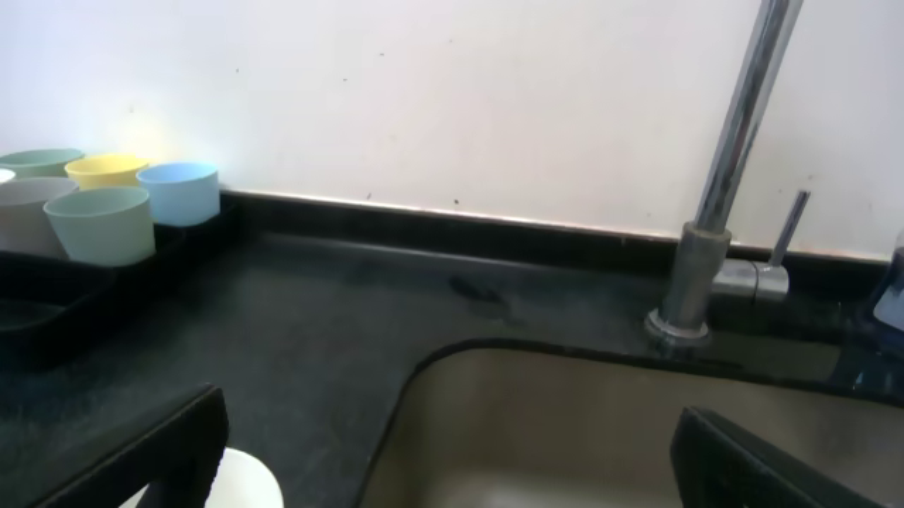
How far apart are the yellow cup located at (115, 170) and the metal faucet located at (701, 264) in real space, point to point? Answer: 0.60 metres.
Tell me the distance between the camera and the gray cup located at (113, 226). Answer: 0.38 metres.
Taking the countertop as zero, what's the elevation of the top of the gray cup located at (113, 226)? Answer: 0.09 metres.
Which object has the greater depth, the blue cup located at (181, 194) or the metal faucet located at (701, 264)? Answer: The blue cup.
